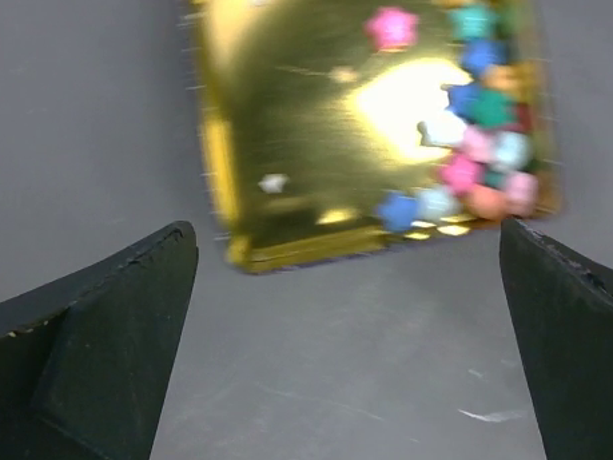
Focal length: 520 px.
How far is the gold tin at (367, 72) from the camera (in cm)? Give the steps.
True size ≈ 17.5 cm
Edge pixels: (199, 100), (536, 44)
Apparent size = sqrt((536 - 199)^2 + (100 - 44)^2) = 342 px
Distance from the camera = focal length * true size / apparent size = 520 * 17.5 / 342 = 26.6 cm
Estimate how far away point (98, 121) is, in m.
0.285
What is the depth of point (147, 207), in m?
0.287
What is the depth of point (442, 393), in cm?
30.6
